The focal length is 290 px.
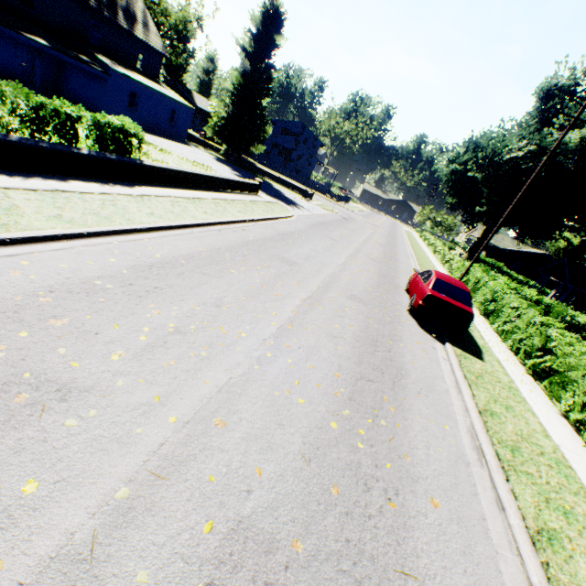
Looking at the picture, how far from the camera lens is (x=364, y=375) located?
19.3ft

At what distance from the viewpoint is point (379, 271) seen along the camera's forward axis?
49.5 feet

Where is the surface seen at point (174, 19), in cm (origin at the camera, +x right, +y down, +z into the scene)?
(-1571, -3620, 3881)

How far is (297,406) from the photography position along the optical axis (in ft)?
14.4

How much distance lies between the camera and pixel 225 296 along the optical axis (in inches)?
250

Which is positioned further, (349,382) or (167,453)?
(349,382)

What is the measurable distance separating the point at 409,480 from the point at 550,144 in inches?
1448

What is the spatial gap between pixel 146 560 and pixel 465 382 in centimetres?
745

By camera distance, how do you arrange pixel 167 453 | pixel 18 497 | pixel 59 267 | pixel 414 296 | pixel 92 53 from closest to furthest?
pixel 18 497
pixel 167 453
pixel 59 267
pixel 414 296
pixel 92 53

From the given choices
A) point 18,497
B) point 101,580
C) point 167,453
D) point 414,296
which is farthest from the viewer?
point 414,296

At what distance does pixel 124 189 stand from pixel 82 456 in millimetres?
9004

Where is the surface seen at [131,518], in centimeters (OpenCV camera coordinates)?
(-135, 189, 246)

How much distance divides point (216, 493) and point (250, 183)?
1830cm

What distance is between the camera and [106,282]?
16.7ft

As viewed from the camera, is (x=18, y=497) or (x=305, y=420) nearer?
(x=18, y=497)

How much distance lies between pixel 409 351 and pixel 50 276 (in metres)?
7.90

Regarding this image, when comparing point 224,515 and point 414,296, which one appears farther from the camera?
point 414,296

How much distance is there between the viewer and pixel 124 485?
263 centimetres

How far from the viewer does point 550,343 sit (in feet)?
32.0

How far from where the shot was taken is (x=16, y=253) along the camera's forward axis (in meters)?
4.80

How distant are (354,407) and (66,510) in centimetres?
382

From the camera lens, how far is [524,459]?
214 inches

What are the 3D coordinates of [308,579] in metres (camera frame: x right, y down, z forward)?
(0.13, 2.54, 2.60)
